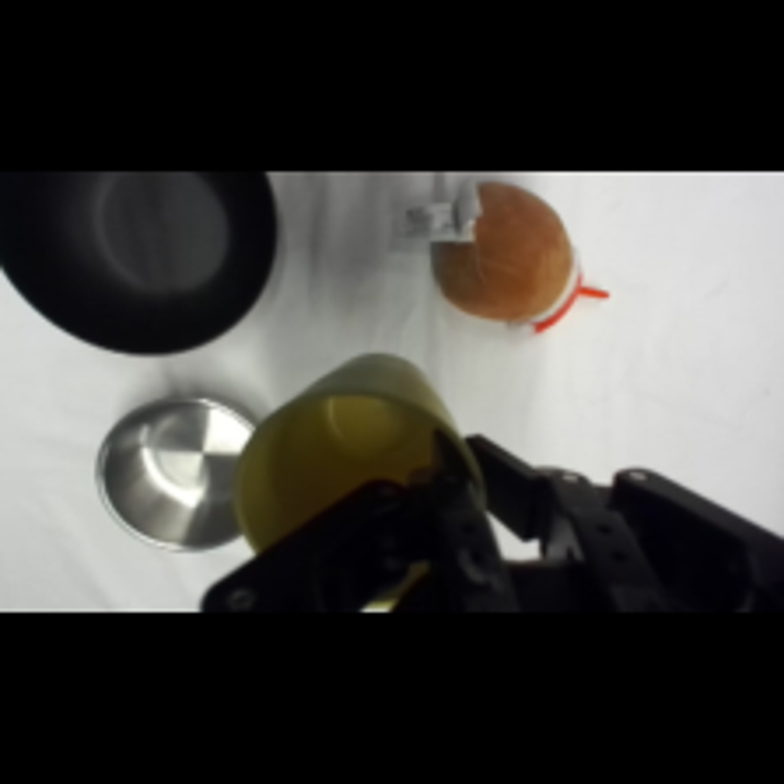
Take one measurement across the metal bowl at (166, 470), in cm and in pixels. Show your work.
Physical span: about 12.4 cm
Edge pixels: (160, 545), (183, 399)
Apparent span = sqrt((183 - 160)^2 + (545 - 399)^2) = 148 px
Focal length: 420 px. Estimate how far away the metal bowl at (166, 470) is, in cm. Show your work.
Depth = focal length * physical span / apparent span = 420 * 12.4 / 148 = 35.2 cm
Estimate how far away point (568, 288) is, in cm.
33.8
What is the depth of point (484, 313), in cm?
33.2
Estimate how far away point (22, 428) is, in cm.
35.5
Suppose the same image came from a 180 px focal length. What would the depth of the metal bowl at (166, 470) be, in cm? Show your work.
Depth = focal length * physical span / apparent span = 180 * 12.4 / 148 = 15.1 cm
